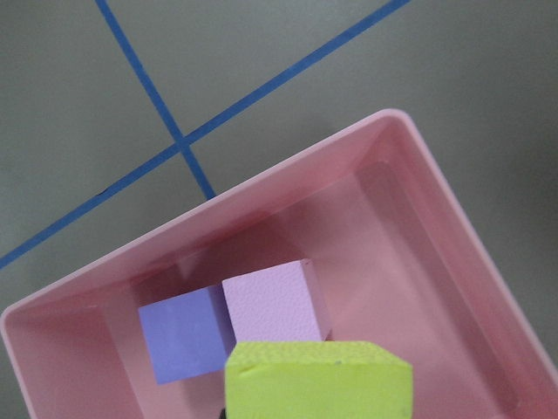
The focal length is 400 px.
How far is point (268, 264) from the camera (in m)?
0.356
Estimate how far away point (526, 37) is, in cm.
32.8
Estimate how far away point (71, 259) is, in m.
0.403
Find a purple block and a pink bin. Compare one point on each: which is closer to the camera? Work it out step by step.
Purple block: pixel (188, 333), depth ≈ 30.3 cm
Pink bin: pixel (363, 204), depth ≈ 34.0 cm
Comparison: 30.3 < 34.0
Answer: purple block
